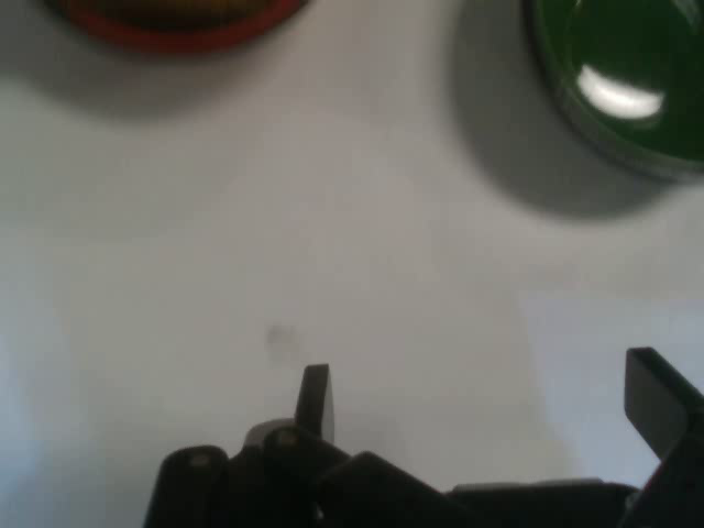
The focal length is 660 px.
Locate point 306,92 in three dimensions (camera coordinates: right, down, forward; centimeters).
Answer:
(-2.2, -8.3, 32.3)

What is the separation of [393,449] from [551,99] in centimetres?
19.0

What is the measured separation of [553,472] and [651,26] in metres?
0.228

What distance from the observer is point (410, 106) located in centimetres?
32.7

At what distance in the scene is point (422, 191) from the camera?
0.325m

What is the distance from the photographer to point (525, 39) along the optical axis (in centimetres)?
33.5

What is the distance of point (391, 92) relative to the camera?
327 millimetres

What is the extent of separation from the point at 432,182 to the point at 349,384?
0.349 feet

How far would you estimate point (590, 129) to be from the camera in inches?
12.06

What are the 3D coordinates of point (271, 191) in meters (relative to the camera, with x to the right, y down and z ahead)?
(-0.039, -0.034, 0.318)

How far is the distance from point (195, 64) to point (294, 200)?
3.16 inches

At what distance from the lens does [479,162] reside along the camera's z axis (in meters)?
0.329

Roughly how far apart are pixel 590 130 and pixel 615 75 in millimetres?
51

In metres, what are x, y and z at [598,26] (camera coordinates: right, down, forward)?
(0.124, -0.119, 0.337)

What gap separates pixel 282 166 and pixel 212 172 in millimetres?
33

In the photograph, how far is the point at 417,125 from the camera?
0.327 m

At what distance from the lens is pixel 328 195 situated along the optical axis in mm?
321

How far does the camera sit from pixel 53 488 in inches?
11.81
